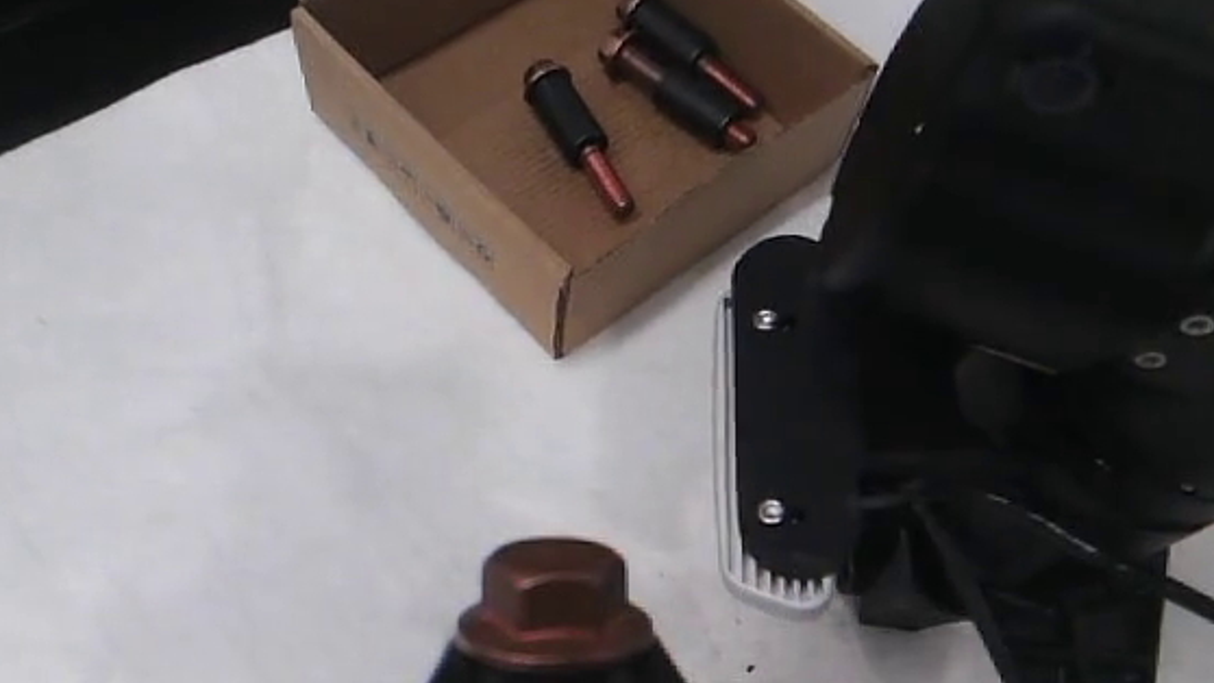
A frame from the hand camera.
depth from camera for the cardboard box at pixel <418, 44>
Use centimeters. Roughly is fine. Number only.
44
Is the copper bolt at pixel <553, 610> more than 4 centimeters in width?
no
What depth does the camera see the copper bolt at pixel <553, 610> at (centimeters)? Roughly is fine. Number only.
11
